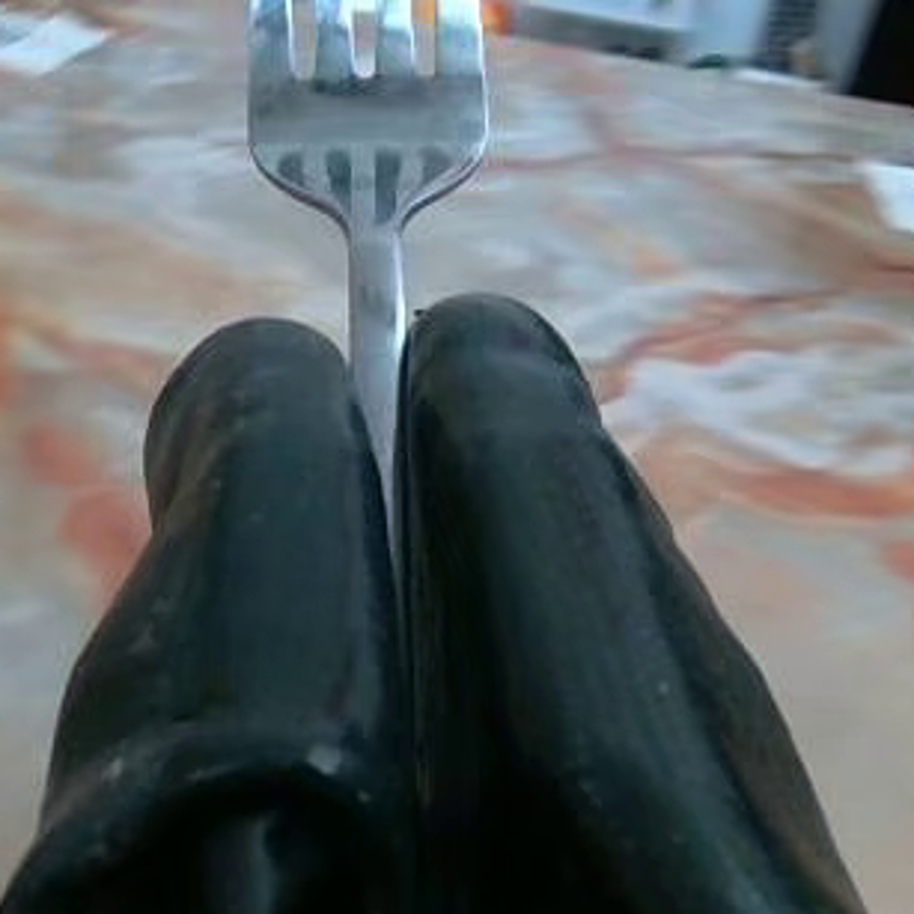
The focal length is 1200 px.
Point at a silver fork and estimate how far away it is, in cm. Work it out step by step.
Position in the image: (376, 144)
Edges: (251, 148), (483, 141)
Size in the image = √((483 − 251)² + (148 − 141)²) = 232 px
Actual size ≈ 2.3 cm
Distance from the camera = focal length × actual size ÷ size in the image = 1200 × 2.3 ÷ 232 = 11.9 cm
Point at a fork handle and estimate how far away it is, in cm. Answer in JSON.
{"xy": [376, 257], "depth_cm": 11.3}
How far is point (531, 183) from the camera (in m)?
0.55
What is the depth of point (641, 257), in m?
0.49
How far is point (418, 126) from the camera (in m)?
0.12
